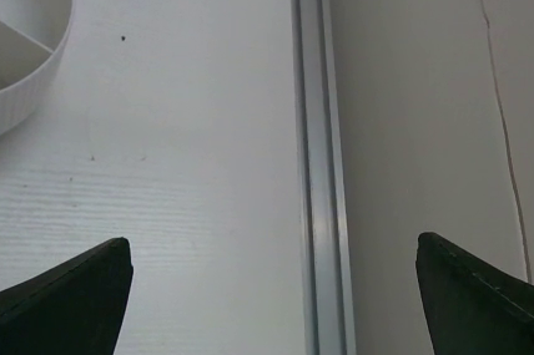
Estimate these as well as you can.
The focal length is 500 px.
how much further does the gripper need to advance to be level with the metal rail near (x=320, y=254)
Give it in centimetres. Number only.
16.1
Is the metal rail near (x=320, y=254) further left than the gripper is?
no
